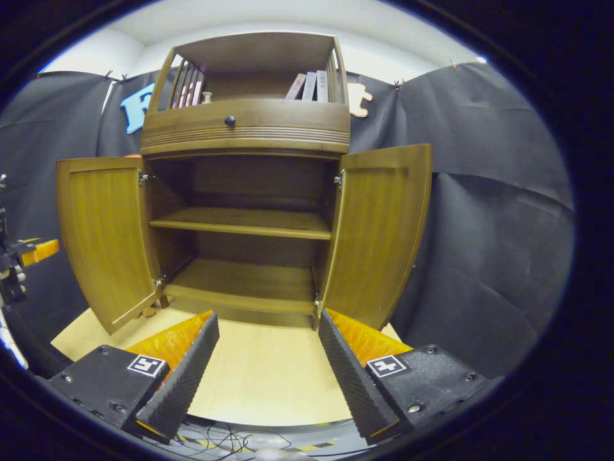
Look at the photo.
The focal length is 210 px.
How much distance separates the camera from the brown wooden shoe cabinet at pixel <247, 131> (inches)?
roughly 13.9 in
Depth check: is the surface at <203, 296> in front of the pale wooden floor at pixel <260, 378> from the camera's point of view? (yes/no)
no
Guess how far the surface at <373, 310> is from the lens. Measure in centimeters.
roughly 24.8 cm
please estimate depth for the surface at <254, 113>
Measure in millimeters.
roughly 343 mm
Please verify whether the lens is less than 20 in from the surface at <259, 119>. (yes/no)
yes
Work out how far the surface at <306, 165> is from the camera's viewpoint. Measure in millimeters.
roughly 658 mm
